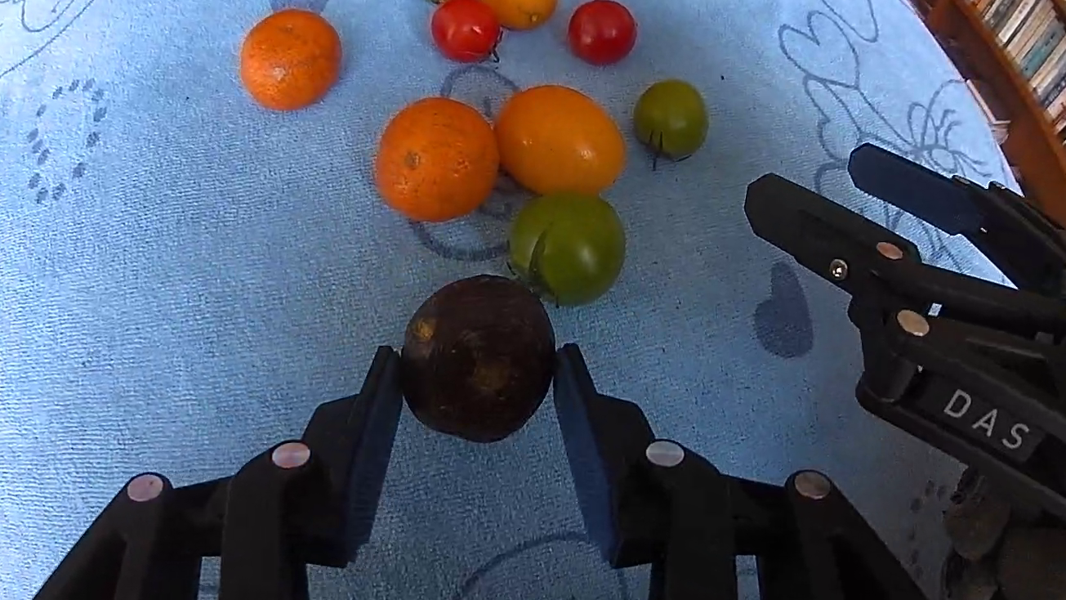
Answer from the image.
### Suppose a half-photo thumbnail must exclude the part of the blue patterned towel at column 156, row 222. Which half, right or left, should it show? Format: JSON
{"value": "right"}

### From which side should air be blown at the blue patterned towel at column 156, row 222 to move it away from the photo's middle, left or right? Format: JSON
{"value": "right"}

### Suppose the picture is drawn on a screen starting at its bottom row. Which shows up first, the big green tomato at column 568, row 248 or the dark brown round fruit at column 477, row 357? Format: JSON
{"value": "the dark brown round fruit"}

